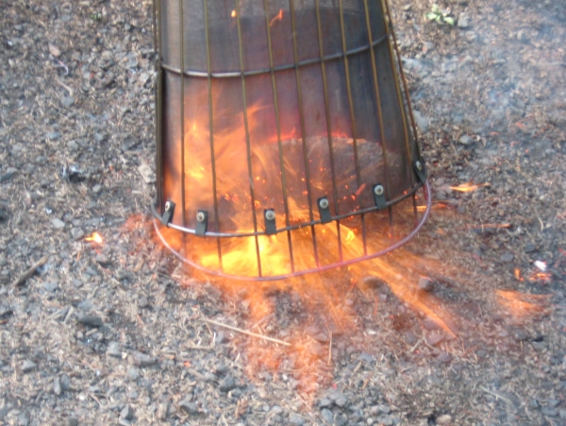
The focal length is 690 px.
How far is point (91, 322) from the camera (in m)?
3.30
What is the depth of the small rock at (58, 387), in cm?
302.9
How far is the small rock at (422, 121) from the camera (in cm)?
445.3
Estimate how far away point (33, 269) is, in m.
3.57
